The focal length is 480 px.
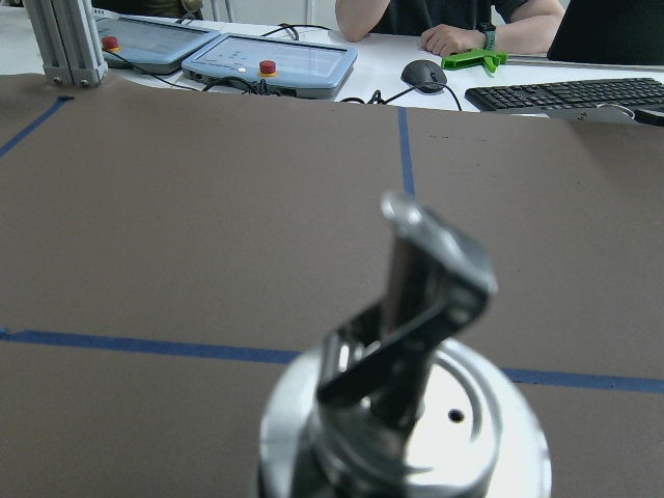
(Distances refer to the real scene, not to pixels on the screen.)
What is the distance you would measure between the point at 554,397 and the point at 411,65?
792 millimetres

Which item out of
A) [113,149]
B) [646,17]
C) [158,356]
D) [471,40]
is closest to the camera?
[158,356]

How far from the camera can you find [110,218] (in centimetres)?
39.6

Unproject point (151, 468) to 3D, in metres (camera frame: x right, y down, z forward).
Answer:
(-0.091, 0.111, 0.241)

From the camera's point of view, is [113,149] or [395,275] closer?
[395,275]

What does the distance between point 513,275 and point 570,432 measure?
0.130 metres

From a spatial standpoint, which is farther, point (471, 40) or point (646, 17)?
point (471, 40)

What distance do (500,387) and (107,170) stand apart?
43.3 centimetres

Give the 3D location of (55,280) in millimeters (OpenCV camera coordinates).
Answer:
(-196, 23, 337)

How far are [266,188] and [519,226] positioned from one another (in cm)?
22.9

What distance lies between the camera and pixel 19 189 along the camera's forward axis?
1.375 feet

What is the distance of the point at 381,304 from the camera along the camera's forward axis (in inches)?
4.65

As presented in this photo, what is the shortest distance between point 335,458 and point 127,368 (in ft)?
0.709

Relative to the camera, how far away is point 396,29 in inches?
47.50

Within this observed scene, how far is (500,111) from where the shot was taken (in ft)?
2.660

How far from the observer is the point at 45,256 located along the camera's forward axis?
356 mm

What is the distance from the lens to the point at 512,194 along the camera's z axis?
461 millimetres

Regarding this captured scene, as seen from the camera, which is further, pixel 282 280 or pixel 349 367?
pixel 282 280

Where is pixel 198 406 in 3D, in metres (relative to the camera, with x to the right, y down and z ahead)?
(-0.075, 0.089, 0.269)

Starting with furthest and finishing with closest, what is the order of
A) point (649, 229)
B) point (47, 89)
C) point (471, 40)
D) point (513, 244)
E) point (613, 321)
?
point (471, 40)
point (47, 89)
point (649, 229)
point (513, 244)
point (613, 321)

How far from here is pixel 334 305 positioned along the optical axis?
33.5 centimetres

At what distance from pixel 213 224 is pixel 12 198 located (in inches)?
6.94

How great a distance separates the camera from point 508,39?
109.1cm
